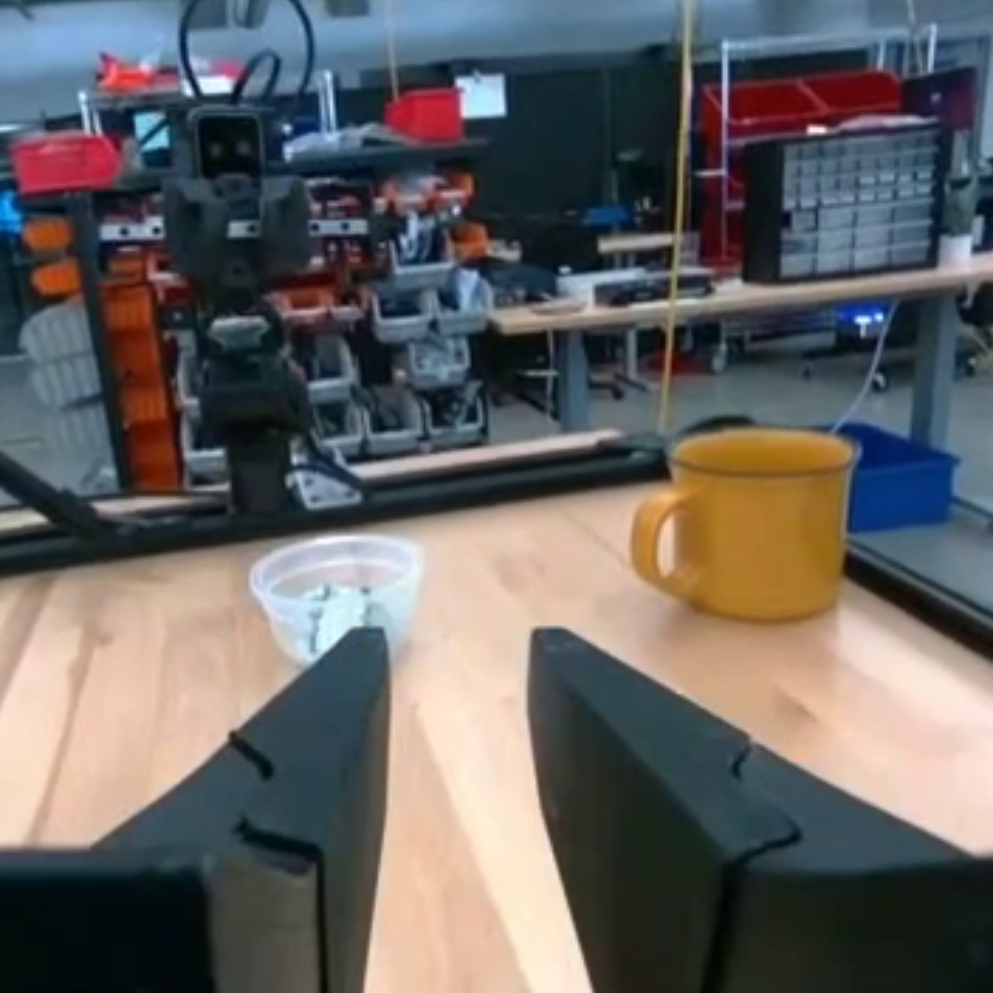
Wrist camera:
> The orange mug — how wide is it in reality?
Approximately 12.2 cm
